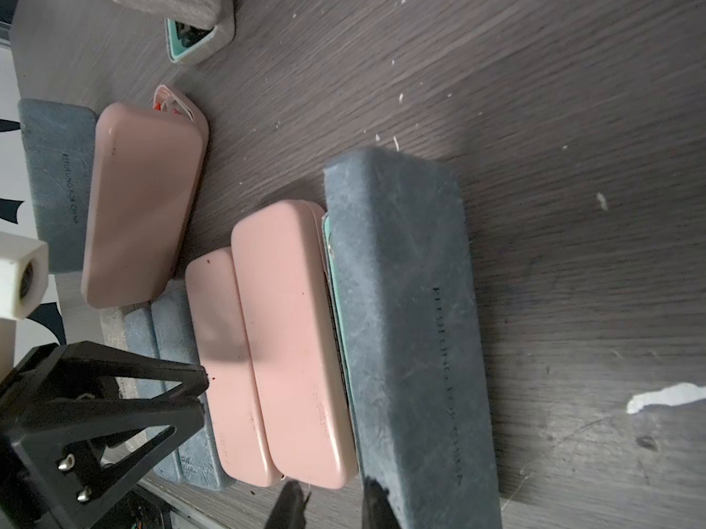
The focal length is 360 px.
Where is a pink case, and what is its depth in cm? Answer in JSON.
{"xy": [278, 239], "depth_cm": 21.4}
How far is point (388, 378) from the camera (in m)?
0.11
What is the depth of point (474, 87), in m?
0.16
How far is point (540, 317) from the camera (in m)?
0.16
